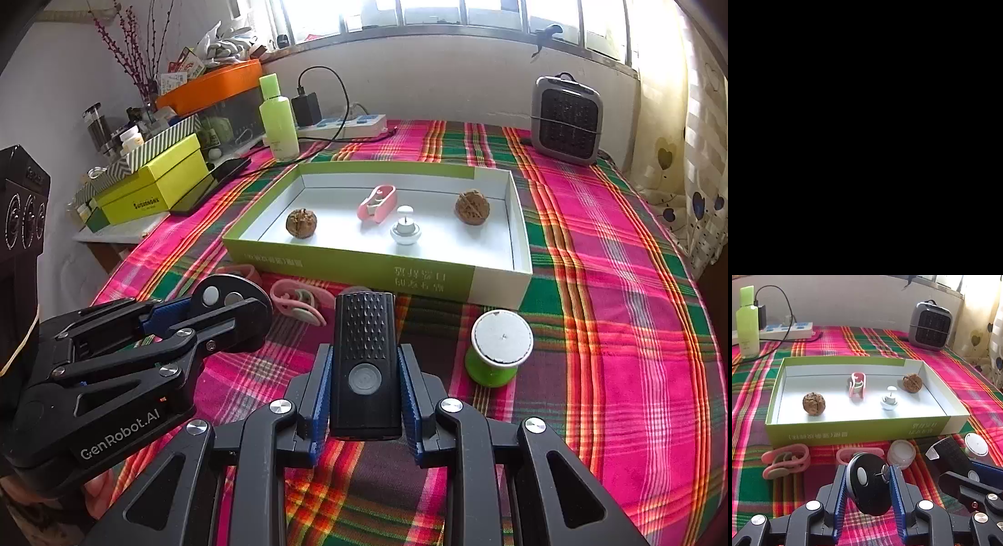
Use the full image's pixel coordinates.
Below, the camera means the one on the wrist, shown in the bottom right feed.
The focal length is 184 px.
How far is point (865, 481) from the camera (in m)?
0.10
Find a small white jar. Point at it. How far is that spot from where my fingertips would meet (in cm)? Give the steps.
Where the fingertips would meet: pixel (868, 471), depth ≈ 13.1 cm
Small white jar: pixel (901, 453), depth ≈ 17.8 cm
Forward = object depth - fingertip depth = 17.8 - 13.1 = 4.7 cm
Right of the fingertips ≈ 3.3 cm
Down from the fingertips ≈ -0.5 cm
Straight-line distance = sqrt(forward^2 + right^2 + down^2) = sqrt(4.7^2 + 3.3^2 + (-0.5)^2) = 5.8 cm
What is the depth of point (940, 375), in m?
0.36
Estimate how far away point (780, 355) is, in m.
0.33
